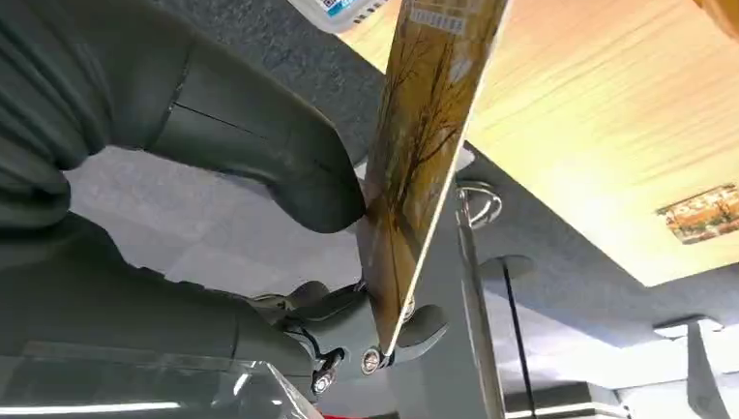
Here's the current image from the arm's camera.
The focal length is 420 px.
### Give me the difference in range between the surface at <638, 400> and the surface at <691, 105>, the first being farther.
4.558 m

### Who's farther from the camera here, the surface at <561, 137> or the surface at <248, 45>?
the surface at <248, 45>

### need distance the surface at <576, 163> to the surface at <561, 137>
0.032 m

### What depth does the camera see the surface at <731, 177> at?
0.312 m

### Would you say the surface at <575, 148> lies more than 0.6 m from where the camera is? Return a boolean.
false

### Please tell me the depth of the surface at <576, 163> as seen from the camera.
0.295 m

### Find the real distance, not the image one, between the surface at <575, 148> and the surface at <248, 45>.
0.927 m

